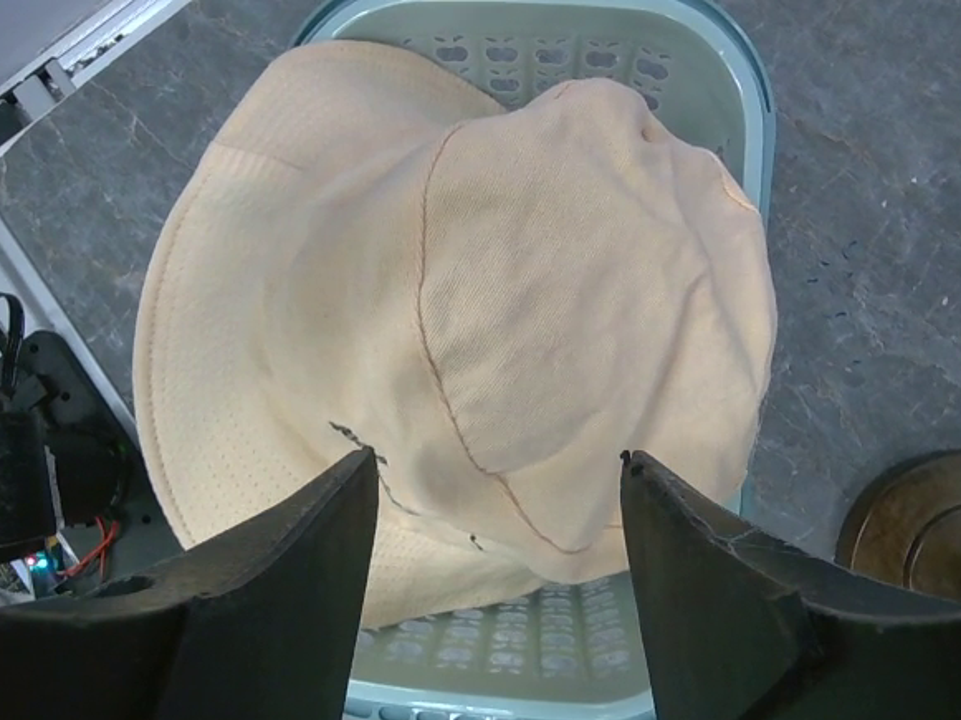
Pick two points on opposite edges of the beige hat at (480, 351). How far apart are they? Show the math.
Physical span: about 21.8 cm
Edge pixels: (143, 299), (761, 395)
Span in the image = sqrt((761 - 143)^2 + (395 - 299)^2) = 625 px
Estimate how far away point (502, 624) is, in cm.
30.7
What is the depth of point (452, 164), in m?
0.161
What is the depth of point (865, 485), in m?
0.405
